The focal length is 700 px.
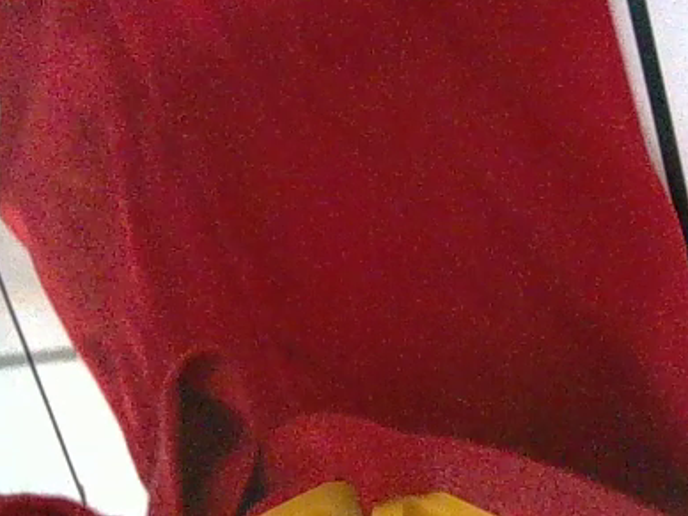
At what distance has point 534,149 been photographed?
176mm

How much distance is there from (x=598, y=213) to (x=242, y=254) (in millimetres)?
117

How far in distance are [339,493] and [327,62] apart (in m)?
0.14

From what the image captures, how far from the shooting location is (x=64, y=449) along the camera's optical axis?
1.143 ft

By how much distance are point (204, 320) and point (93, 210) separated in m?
0.07

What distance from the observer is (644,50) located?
0.532 feet

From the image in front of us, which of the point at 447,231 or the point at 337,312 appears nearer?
the point at 447,231

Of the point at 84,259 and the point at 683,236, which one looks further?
the point at 84,259

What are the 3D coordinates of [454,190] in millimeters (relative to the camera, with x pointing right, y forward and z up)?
(30, 190, 18)

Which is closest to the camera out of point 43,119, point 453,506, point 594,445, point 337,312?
point 453,506

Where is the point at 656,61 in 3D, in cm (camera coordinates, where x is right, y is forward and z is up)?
(7.3, 16.1, 4.6)

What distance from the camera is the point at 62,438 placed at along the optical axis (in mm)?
346

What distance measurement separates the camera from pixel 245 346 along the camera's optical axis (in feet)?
0.81

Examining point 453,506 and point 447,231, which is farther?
point 447,231

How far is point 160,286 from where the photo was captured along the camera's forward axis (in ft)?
0.85

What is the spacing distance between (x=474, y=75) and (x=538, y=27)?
0.064ft

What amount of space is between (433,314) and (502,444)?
42 mm

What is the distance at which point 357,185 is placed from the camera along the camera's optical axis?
0.20m

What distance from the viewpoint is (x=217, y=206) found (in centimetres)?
23.7

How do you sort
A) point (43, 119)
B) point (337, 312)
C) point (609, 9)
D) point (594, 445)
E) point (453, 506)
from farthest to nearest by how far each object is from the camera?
point (43, 119) > point (337, 312) > point (594, 445) > point (609, 9) > point (453, 506)

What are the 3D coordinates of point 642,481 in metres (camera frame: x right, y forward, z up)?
(0.079, 0.182, -0.059)

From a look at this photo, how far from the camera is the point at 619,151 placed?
0.545 feet

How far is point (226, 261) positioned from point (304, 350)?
0.04m
